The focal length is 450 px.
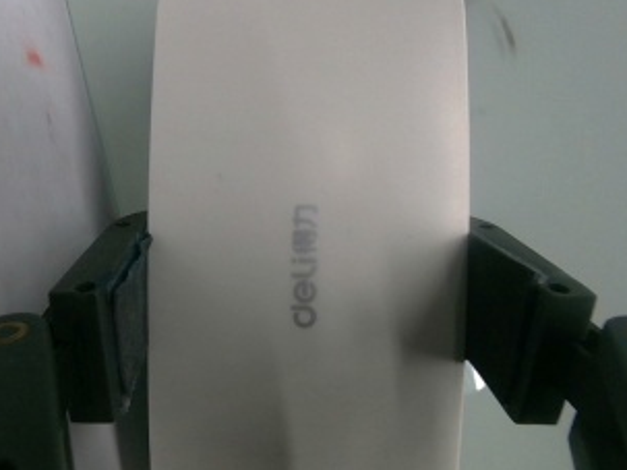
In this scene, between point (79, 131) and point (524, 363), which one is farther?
point (79, 131)

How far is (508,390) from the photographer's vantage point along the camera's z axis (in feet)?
0.27

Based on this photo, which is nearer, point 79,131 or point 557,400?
point 557,400

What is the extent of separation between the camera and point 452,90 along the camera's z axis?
0.09 metres

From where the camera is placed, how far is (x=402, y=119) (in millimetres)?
87

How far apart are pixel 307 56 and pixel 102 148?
60 mm

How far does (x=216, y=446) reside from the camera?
85 millimetres

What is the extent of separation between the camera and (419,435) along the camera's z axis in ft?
0.29

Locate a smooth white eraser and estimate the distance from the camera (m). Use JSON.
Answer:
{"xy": [305, 230], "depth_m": 0.085}

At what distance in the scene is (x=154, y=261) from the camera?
8.4cm

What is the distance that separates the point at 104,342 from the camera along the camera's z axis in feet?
0.21

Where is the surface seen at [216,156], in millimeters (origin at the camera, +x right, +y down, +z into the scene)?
(-19, -15, 84)

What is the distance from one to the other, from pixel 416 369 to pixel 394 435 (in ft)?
0.04

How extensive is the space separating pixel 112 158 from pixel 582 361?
4.19 inches

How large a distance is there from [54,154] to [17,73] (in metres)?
0.02

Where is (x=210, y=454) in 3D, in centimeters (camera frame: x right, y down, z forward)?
(-2.0, 4.3, 8.5)

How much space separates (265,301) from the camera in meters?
0.09
